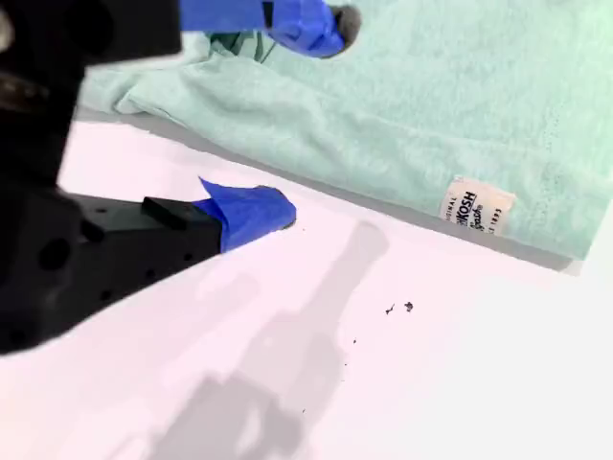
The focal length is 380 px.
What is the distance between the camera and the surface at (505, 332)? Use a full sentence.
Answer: Seen from the camera, the surface at (505, 332) lies at a depth of 10.5 centimetres.
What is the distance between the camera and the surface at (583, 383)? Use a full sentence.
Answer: Seen from the camera, the surface at (583, 383) lies at a depth of 9.4 centimetres.
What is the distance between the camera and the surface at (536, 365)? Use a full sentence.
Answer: Seen from the camera, the surface at (536, 365) lies at a depth of 10.0 centimetres.
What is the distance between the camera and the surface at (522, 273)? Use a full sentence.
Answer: Seen from the camera, the surface at (522, 273) lies at a depth of 10.8 centimetres.
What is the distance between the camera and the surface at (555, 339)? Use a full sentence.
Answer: Seen from the camera, the surface at (555, 339) lies at a depth of 10.0 centimetres.
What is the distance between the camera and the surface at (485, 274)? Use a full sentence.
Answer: Seen from the camera, the surface at (485, 274) lies at a depth of 11.2 centimetres.
